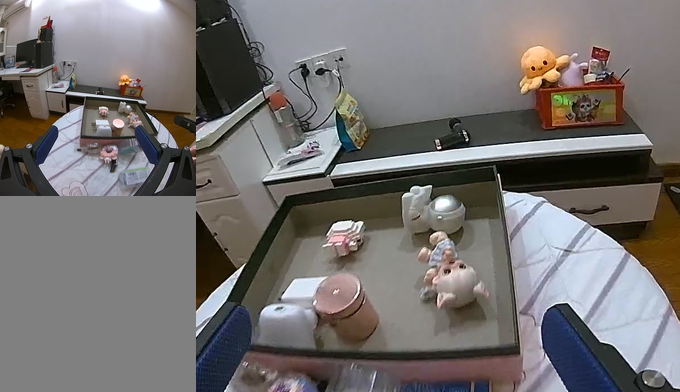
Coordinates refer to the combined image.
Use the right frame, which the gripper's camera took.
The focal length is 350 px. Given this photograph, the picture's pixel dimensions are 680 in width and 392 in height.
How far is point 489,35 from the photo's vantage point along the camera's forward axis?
1.225m

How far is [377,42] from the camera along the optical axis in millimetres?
1277

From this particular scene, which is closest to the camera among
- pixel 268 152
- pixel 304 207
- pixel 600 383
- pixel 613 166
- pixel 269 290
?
pixel 600 383

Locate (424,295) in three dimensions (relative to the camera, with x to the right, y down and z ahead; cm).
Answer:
(-1.2, 9.5, 32.4)

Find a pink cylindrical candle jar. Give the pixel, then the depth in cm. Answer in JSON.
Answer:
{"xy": [344, 307], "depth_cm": 26.9}

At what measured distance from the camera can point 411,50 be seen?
1.289m

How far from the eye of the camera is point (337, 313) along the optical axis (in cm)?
26.7

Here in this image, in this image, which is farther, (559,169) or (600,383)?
(559,169)

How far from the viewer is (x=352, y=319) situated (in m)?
0.278

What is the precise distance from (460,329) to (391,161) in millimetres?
979

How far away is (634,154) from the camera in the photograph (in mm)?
1101

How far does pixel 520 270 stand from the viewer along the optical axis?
0.335m

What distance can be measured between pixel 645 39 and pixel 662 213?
721 mm

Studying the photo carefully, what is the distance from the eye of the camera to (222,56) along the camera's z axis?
3.578 ft

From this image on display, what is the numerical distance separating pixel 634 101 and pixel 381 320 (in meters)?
1.434

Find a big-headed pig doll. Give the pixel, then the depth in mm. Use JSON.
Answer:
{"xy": [454, 277], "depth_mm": 295}

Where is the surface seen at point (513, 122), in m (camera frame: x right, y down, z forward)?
(0.290, -0.282, 1.295)

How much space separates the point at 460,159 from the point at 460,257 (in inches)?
31.24

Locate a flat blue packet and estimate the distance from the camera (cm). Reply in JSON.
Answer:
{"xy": [445, 391], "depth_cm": 23.6}

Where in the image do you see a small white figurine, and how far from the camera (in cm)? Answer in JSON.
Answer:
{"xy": [445, 212], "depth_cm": 37.2}

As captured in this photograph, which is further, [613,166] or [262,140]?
[262,140]
